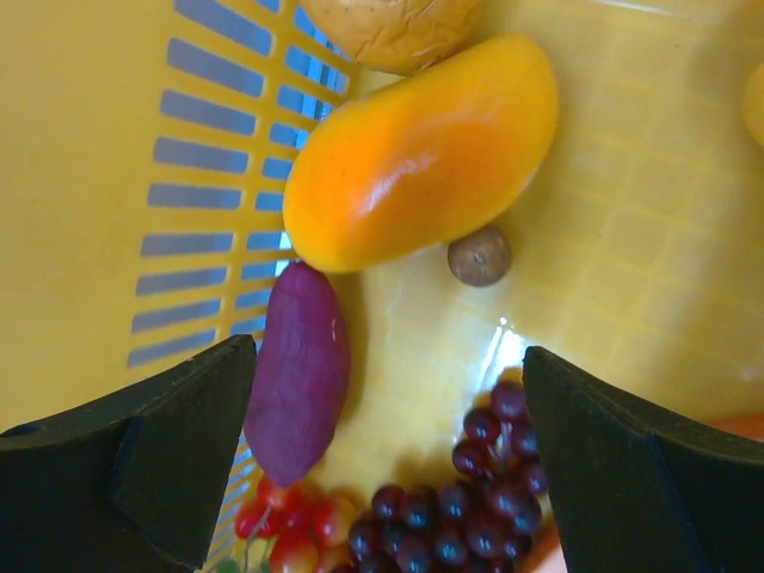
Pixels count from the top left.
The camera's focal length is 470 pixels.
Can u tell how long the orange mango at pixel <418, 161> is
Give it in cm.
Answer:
About 11 centimeters.
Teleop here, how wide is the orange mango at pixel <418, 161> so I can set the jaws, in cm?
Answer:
About 6 centimeters.
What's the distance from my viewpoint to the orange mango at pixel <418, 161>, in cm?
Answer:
About 16 centimeters.
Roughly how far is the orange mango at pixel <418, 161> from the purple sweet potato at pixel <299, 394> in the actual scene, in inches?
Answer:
About 5 inches.
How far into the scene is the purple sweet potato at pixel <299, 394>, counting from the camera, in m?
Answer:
About 0.22 meters.
